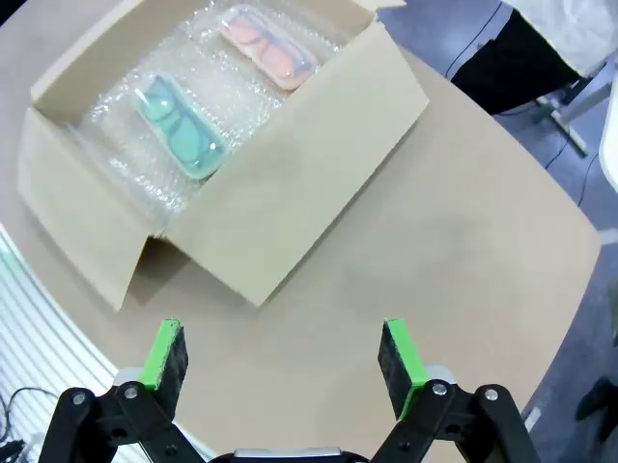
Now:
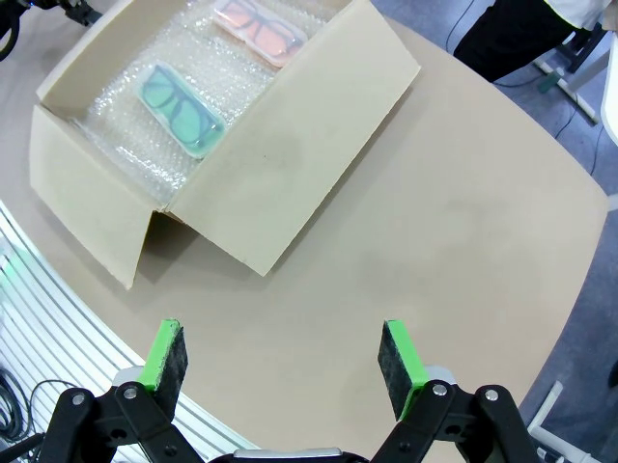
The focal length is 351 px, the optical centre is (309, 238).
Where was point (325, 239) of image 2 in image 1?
[323, 271]
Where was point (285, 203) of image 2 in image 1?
[285, 233]
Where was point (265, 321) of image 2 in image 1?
[256, 352]
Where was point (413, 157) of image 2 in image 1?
[415, 192]
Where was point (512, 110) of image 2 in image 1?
[514, 147]
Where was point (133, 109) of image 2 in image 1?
[130, 119]
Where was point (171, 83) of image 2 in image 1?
[171, 96]
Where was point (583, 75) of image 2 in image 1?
[578, 108]
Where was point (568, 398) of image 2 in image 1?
[545, 424]
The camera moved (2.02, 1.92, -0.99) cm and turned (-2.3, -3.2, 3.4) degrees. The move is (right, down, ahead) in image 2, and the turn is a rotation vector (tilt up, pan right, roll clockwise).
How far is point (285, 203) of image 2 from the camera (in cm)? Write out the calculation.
Match in image 1: (285, 233)
Lens distortion: small
Corrected for the turn = (285, 233) rotated by (2.3, 3.2, -3.4) degrees = (304, 220)
Shift in x = 304 - 285 = 19 px
Pixels from centre = 304 - 309 = -5 px
Depth = (focal length * move right - pixels from centre * move ahead) / shift = (351 * 2.02 - (-5) * (-0.99)) / 19 = (709.02 - 4.95) / 19 = 704.07 / 19 = 37.1 cm
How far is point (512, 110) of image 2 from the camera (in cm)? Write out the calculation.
Match in image 1: (514, 147)
Lens distortion: too large to triangulate
Depth by eye ≈ 43.9 cm
